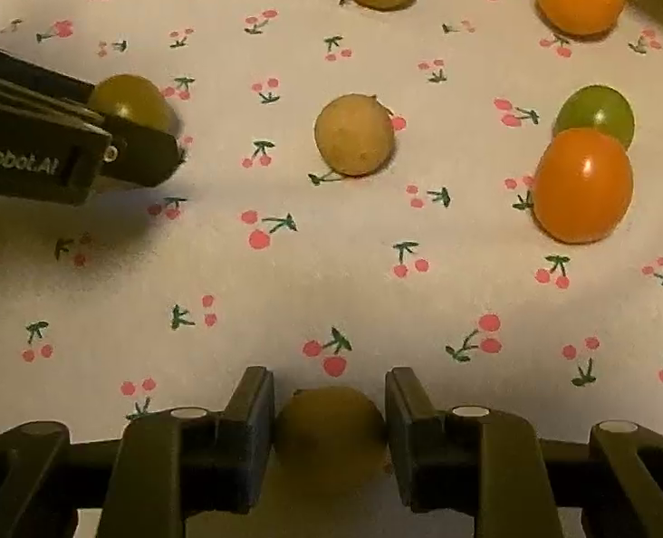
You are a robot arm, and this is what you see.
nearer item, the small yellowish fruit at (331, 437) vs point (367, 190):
The small yellowish fruit at (331, 437).
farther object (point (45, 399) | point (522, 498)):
Point (45, 399).
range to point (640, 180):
0.207 m.
